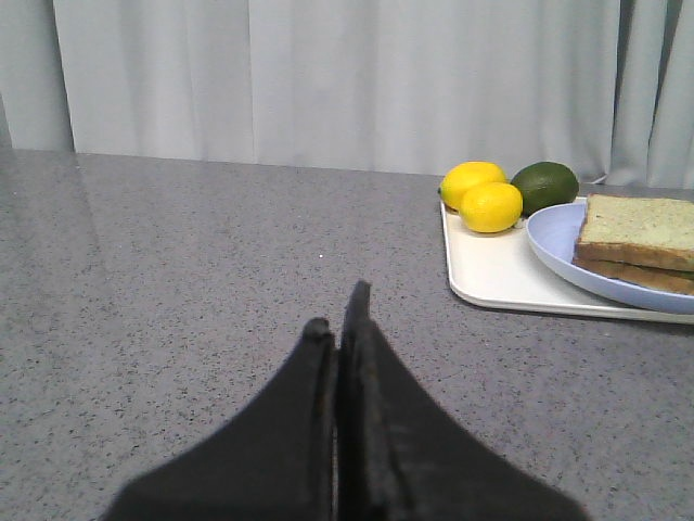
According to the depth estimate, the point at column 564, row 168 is 25.7 inches from the camera.
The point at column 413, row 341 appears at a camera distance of 17.4 inches.
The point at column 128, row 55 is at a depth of 30.7 inches.
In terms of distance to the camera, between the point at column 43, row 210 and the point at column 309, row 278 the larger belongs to the point at column 43, row 210.
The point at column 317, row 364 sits 3.9 inches from the camera.
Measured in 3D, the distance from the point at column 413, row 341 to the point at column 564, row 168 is 13.4 inches.
